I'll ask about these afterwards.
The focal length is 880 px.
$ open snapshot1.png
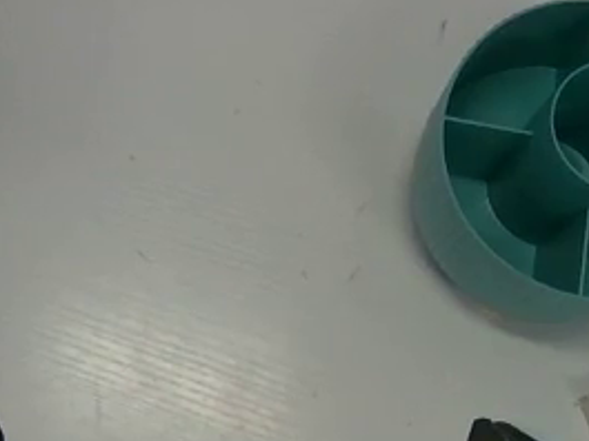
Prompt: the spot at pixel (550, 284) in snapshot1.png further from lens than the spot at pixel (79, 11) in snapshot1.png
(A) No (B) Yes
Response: A

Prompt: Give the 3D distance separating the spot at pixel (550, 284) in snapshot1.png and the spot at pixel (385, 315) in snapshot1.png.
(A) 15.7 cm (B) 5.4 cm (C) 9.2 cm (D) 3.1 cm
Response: C

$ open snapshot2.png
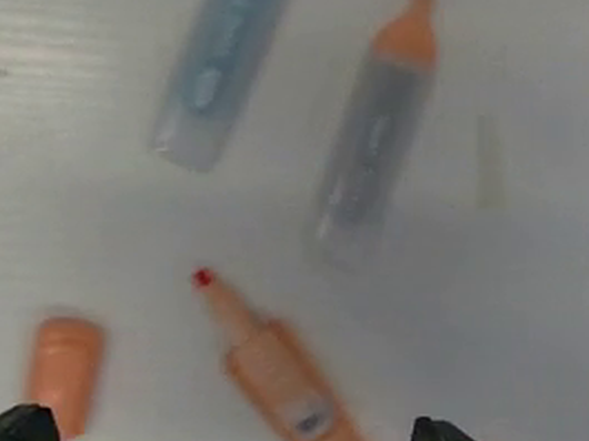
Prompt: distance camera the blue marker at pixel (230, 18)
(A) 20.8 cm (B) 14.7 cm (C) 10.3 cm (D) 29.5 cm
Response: D

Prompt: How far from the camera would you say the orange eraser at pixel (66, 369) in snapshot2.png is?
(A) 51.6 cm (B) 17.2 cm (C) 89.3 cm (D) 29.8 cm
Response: D

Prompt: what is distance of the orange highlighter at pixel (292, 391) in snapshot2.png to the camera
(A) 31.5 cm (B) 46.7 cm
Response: A

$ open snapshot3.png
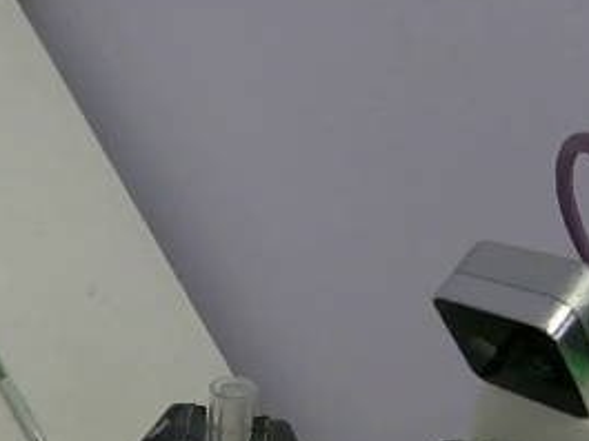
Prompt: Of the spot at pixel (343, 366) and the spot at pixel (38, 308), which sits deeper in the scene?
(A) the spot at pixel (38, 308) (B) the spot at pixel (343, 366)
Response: B

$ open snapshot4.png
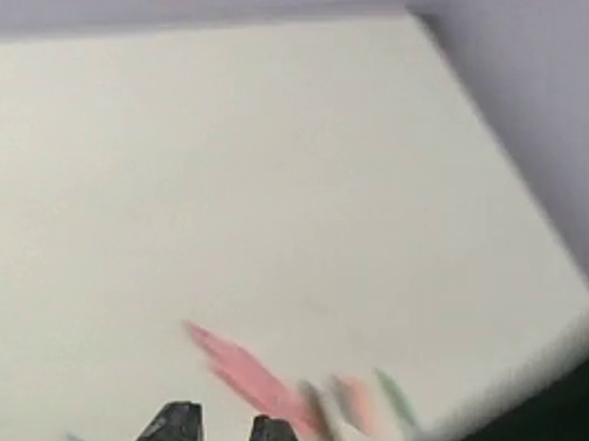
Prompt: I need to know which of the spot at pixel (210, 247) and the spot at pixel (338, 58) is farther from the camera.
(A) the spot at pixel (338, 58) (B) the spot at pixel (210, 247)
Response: A

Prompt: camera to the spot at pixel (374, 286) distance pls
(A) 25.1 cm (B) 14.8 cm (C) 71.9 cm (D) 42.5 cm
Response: C

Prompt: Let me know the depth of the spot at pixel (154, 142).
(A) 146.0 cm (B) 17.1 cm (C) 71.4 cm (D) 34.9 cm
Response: C

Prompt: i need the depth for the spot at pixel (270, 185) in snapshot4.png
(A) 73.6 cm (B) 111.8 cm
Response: A

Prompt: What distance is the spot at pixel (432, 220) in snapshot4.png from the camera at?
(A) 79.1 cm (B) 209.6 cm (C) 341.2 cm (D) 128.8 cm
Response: A

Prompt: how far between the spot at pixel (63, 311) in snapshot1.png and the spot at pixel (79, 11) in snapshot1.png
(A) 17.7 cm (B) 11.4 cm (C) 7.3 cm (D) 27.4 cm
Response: A

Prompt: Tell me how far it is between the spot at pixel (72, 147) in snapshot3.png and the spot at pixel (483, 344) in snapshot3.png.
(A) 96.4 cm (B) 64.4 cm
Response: B

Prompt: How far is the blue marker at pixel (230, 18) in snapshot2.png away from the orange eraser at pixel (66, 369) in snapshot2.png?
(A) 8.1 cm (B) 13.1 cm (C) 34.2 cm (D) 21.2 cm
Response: B

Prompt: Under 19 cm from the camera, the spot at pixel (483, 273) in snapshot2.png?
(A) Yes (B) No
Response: B

